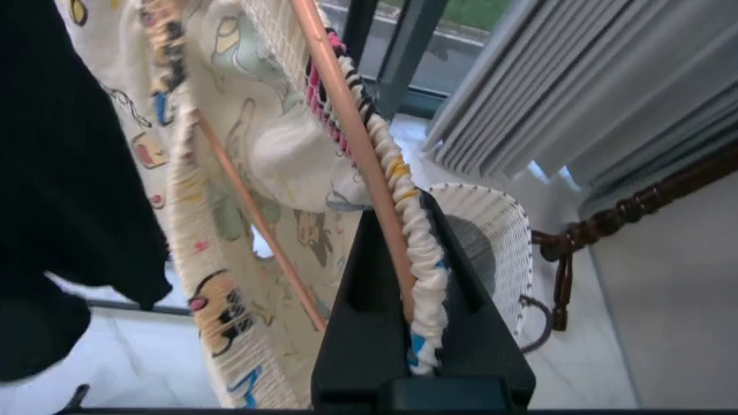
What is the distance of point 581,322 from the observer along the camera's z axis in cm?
140.0

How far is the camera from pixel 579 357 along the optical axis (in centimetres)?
134.0

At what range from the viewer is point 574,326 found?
1.383m

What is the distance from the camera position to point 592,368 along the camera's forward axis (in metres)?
1.338
